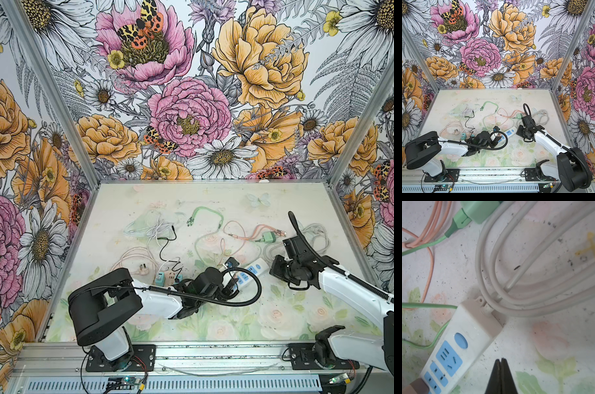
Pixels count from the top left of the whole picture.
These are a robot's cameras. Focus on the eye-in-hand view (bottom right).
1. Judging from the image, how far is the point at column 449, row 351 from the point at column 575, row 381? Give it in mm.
approx. 141 mm
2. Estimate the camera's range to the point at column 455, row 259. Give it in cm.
approx. 15.0 cm
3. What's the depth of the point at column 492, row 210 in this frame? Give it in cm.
approx. 12.3 cm
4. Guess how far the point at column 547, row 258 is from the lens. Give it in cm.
approx. 10.6 cm
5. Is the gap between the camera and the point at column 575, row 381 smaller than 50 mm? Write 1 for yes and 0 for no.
0
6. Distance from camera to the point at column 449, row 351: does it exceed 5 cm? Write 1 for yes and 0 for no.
1
